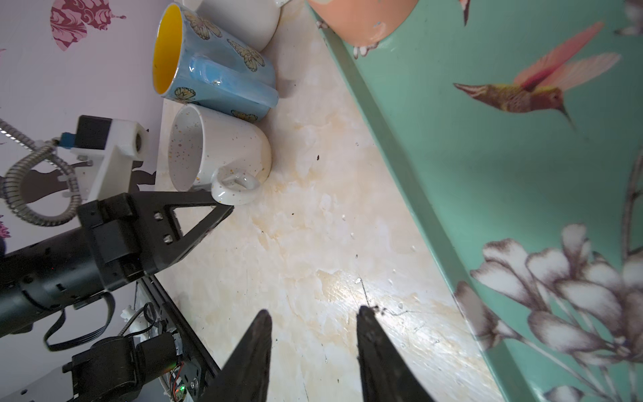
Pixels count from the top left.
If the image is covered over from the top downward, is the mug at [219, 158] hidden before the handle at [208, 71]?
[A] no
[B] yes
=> A
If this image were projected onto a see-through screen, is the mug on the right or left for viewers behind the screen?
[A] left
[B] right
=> B
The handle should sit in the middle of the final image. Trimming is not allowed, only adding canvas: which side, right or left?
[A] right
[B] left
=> B
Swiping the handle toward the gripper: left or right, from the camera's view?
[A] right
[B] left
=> A
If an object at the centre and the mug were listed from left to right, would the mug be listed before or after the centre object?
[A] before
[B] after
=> A
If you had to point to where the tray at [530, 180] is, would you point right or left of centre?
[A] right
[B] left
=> A
